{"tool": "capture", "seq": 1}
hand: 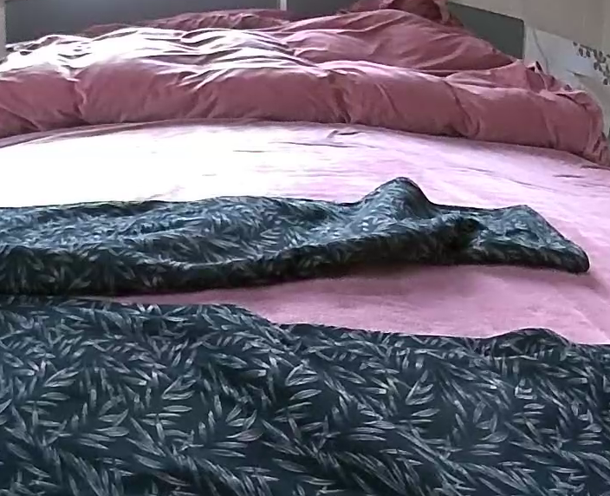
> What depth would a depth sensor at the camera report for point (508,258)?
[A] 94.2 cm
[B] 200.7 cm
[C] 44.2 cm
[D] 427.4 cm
C
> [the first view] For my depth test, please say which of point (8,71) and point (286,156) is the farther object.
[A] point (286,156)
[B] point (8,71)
B
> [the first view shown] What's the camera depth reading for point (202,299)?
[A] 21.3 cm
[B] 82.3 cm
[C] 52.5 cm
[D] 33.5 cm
D
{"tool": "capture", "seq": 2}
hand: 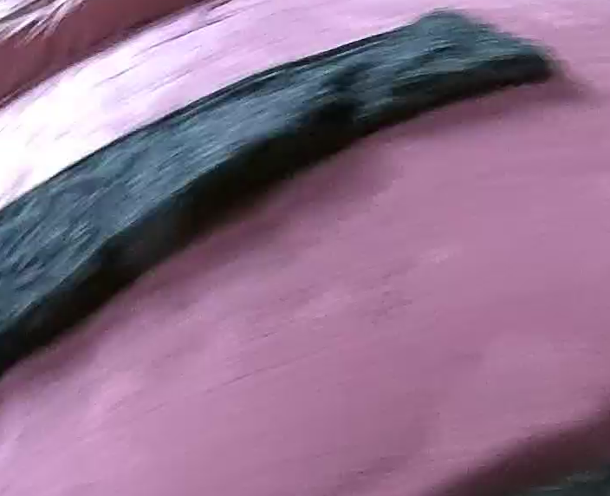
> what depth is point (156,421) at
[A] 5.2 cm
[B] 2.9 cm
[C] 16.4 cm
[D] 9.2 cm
C
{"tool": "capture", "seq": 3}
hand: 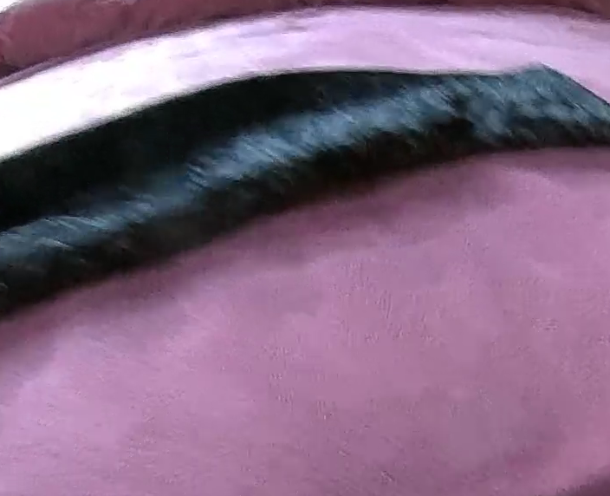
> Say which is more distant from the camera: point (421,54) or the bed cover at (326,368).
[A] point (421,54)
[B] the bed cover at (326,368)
A
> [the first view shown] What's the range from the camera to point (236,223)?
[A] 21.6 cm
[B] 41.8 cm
B
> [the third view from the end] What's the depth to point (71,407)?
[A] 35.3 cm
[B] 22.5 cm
B
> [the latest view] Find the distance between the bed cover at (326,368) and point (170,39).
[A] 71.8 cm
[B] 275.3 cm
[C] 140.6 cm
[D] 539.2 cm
A
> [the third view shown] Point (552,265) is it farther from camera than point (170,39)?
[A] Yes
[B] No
B
